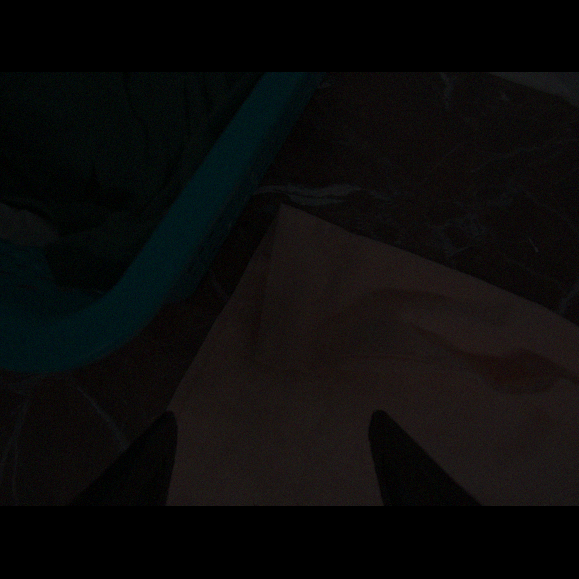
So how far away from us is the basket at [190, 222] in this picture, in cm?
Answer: 7.1 cm.
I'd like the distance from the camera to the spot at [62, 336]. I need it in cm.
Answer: 5.9 cm.
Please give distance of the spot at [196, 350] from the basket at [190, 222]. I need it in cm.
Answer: 11.4 cm.
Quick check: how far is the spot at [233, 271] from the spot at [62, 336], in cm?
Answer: 12.3 cm.
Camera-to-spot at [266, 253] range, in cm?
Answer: 18.2 cm.
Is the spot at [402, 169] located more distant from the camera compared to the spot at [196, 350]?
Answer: Yes.
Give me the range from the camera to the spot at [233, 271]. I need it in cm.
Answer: 17.9 cm.
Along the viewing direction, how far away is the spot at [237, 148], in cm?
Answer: 7.9 cm.
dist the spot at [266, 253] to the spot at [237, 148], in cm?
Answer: 10.5 cm.
